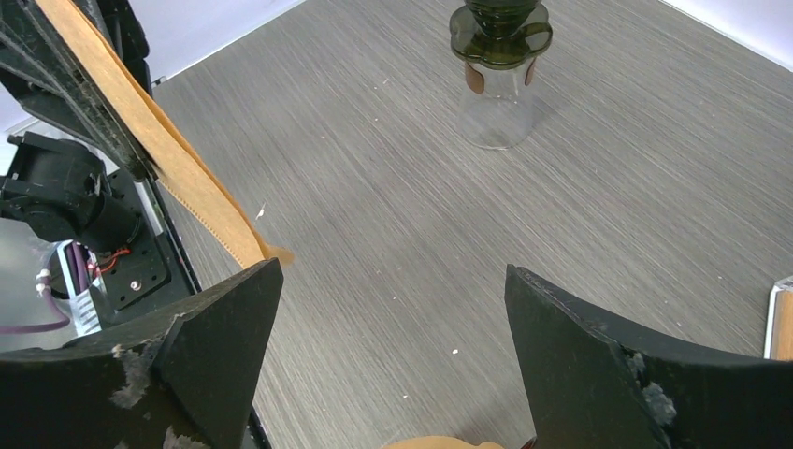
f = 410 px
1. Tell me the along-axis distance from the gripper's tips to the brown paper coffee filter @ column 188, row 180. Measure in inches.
1.0 in
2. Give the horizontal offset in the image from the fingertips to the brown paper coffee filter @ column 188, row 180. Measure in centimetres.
left by 7.4 cm
